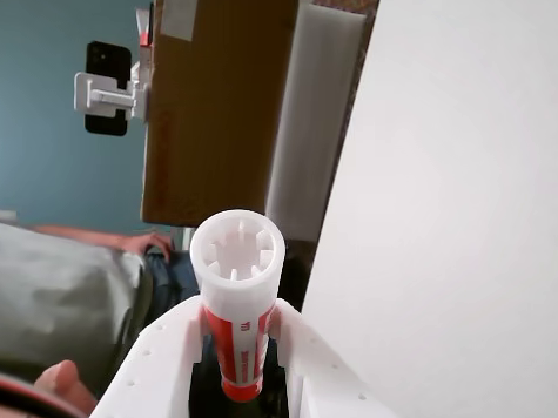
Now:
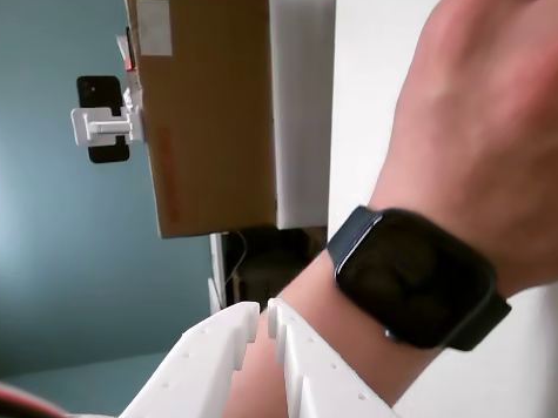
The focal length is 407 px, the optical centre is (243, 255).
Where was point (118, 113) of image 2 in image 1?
[123, 86]
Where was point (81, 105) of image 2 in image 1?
[87, 70]
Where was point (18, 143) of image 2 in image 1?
[5, 93]
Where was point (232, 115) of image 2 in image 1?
[238, 114]
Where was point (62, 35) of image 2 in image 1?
out of view
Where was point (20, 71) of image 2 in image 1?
[23, 19]
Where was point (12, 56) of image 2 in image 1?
[18, 3]
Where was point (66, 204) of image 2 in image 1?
[43, 165]
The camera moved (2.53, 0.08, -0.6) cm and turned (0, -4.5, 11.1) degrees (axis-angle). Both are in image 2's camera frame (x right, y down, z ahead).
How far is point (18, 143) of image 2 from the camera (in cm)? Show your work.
Match in image 1: (5, 93)
Lens distortion: small
With the camera's turn undone = (5, 93) rotated by (0, 4.5, -11.1) degrees = (21, 144)
Disparity in x = 21 - 18 = 3 px, too small to triangulate
Depth by eye: about 324.9 cm
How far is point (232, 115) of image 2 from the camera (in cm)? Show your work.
Match in image 1: (238, 114)
Lens distortion: small
With the camera's turn undone = (238, 114) rotated by (0, 4.5, -11.1) degrees = (243, 115)
Disparity in x = 243 - 232 = 11 px
Pixels from centre = 243 - 243 = 0 px
Depth = (focal length * move right - pixels from centre * move ahead) / disparity = (407 * 2.53 - 0 * (-0.6)) / 11 = (1029.71 - 0) / 11 = 1029.71 / 11 = 93.6 cm
